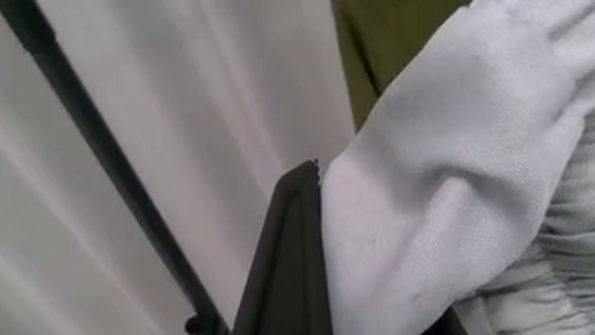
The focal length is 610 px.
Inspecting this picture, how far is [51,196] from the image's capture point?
111.9 centimetres

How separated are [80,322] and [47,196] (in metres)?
0.357

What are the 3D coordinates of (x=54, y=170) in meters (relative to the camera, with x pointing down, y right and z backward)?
(0.005, -0.451, -1.091)

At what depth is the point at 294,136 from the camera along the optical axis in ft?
3.870

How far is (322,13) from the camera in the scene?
3.410 ft

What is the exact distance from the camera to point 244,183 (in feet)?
4.091

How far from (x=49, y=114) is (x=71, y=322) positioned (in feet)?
1.740

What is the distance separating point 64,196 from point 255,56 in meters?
0.451

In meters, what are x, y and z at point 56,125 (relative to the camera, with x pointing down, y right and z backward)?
(-0.073, -0.425, -1.039)

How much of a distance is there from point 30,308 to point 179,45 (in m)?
0.678

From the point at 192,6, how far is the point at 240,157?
1.111 ft

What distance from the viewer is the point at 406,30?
0.611 m

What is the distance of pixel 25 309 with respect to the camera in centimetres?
126.4

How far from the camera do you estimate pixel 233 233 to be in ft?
4.304

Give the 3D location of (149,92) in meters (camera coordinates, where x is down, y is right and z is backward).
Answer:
(-0.130, -0.261, -1.043)

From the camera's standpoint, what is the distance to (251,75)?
1.067 metres

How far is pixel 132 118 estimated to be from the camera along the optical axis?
107.0 cm
